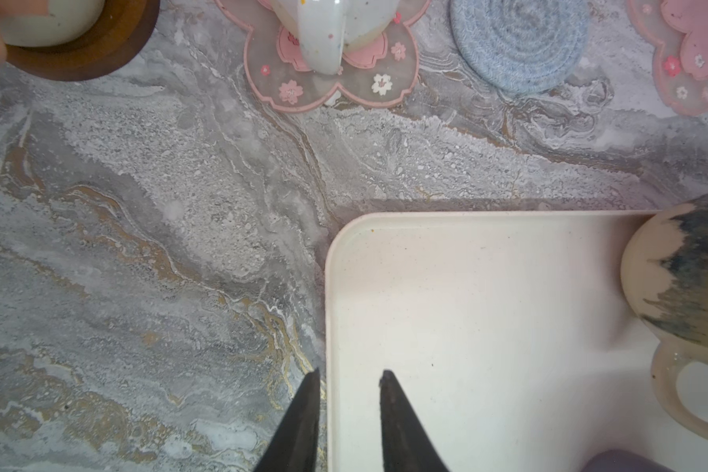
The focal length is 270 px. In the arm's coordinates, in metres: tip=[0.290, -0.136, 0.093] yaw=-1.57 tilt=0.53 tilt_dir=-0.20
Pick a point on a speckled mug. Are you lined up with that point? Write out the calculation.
Speckled mug: at (660, 248)
Going straight down, the gripper lands at: (333, 325)
Error right in the picture ≈ 0.194 m
Error up in the picture ≈ 0.046 m
Picture right, in the arm's axes = (cos(yaw), sin(yaw)) = (cos(-1.57), sin(-1.57)) = (0.001, -1.000)
Picture up, in the arm's axes = (-sin(yaw), cos(yaw)) = (1.000, 0.001)
Move = error right × picture right + error up × picture up = 0.194 × (0.001, -1.000) + 0.046 × (1.000, 0.001) = (0.046, -0.194) m
Target = tip + move = (0.290, -0.136) + (0.046, -0.194) = (0.336, -0.330) m
Length of the move = √(0.046² + (-0.194)²) = 0.199 m
Lined up (within 0.02 m)? 0.199 ≥ 0.02, so no
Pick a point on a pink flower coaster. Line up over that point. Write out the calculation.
Pink flower coaster: at (375, 78)
Going straight down, the gripper lands at: (333, 325)
Error right in the picture ≈ 0.029 m
Error up in the picture ≈ 0.157 m
Picture right, in the arm's axes = (cos(yaw), sin(yaw)) = (cos(-1.57), sin(-1.57)) = (0.001, -1.000)
Picture up, in the arm's axes = (-sin(yaw), cos(yaw)) = (1.000, 0.001)
Move = error right × picture right + error up × picture up = 0.029 × (0.001, -1.000) + 0.157 × (1.000, 0.001) = (0.157, -0.029) m
Target = tip + move = (0.290, -0.136) + (0.157, -0.029) = (0.447, -0.165) m
Length of the move = √(0.157² + (-0.029)²) = 0.160 m
Lined up to begin with (within 0.02 m)? 0.160 ≥ 0.02, so no
